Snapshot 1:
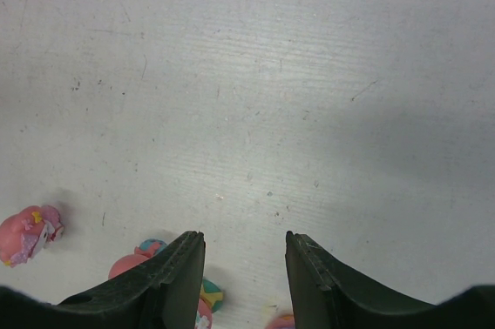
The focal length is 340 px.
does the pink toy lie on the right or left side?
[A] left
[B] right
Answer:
[A] left
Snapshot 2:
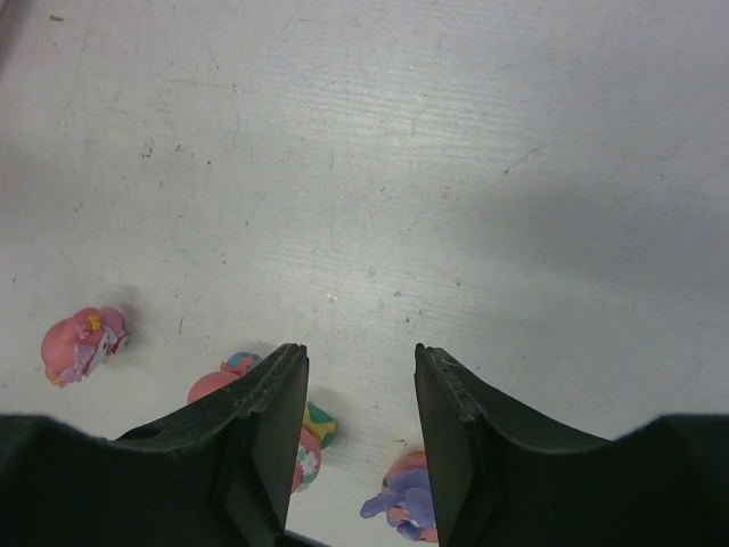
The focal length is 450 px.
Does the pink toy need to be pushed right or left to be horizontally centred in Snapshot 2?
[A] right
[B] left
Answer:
[A] right
